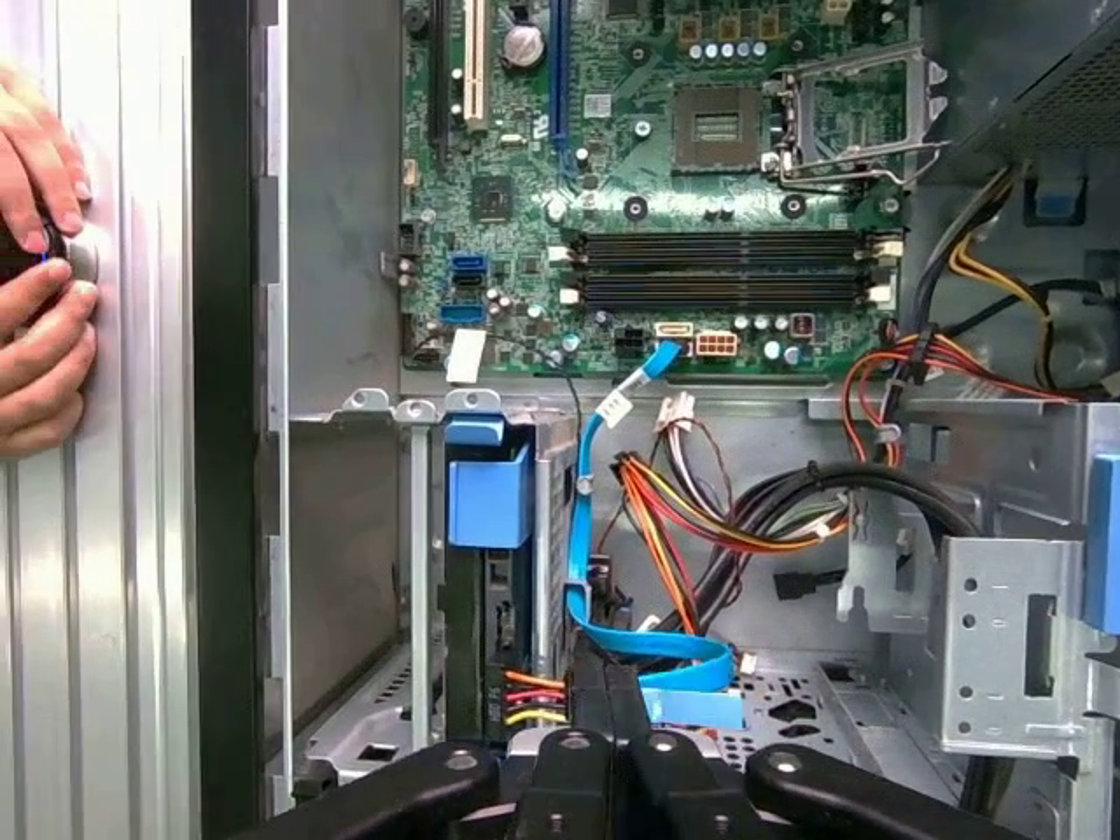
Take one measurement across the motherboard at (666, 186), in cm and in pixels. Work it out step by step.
Physical size ≈ 24.4 cm
Edge pixels: (403, 181), (905, 191)
Apparent size = √((905 − 403)² + (191 − 181)²) = 502 px
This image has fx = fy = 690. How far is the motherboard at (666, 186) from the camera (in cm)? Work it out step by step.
Depth = focal length × physical size / apparent size = 690 × 24.4 / 502 = 33.5 cm
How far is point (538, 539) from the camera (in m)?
0.220
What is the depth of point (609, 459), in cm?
35.5
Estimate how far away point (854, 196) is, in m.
0.322
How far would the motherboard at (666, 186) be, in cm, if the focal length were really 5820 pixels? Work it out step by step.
Depth = focal length × physical size / apparent size = 5820 × 24.4 / 502 = 282.9 cm
